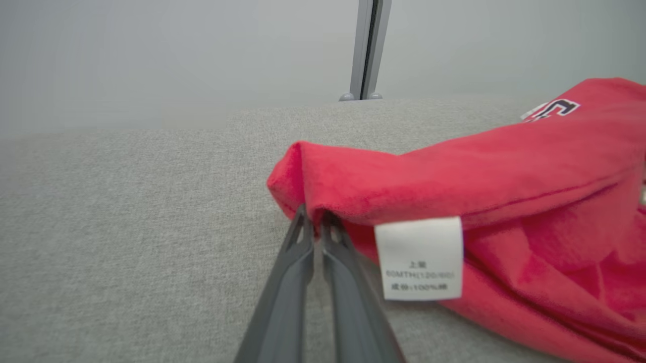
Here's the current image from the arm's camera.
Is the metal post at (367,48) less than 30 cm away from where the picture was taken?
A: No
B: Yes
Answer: A: No
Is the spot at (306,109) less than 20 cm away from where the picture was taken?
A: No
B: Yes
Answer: A: No
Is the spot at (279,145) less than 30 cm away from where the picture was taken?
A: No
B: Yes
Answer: B: Yes
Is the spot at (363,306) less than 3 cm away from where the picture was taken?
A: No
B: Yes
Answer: A: No
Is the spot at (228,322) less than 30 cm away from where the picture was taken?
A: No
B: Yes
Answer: B: Yes
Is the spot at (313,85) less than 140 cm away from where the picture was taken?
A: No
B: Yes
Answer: B: Yes
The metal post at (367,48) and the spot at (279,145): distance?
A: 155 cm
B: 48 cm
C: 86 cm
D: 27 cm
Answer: B: 48 cm
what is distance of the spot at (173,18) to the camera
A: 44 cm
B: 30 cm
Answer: A: 44 cm
